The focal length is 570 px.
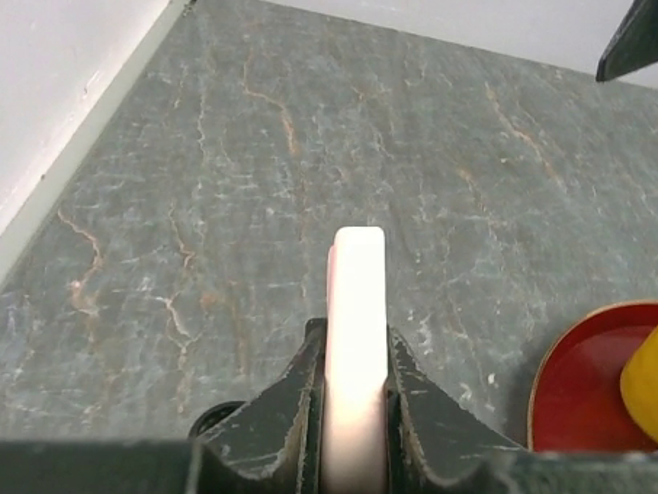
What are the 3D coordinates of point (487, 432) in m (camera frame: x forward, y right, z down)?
(0.082, 0.023, 0.028)

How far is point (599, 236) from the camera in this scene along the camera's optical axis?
52.9 centimetres

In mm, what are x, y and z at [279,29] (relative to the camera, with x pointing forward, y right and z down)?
(700, -59, -262)

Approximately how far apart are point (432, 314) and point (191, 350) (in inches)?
7.15

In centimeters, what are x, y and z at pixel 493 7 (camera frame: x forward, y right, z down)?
(75.0, 21.8, -31.6)

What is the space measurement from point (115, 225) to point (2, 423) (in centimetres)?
16.9

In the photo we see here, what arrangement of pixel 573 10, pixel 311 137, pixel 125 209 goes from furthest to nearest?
pixel 573 10
pixel 311 137
pixel 125 209

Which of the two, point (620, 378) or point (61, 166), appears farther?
point (61, 166)

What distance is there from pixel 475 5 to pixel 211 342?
23.31 inches

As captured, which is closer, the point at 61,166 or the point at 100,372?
the point at 100,372

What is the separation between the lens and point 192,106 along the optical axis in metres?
0.574

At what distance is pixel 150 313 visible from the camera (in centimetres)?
40.8

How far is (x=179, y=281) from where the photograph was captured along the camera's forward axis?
430mm

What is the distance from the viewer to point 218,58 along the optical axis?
2.095 feet

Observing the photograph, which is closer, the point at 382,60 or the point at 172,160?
the point at 172,160

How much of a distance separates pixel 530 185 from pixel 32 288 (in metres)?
0.450

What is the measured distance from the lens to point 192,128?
551mm

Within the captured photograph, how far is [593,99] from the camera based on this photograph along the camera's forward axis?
0.703 meters

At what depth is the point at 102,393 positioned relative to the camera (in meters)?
0.362

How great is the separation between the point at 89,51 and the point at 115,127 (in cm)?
8.1

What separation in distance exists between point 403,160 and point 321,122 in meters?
0.093

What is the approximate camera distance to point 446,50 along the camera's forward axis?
729 millimetres

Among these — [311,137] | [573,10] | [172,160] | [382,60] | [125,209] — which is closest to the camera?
[125,209]
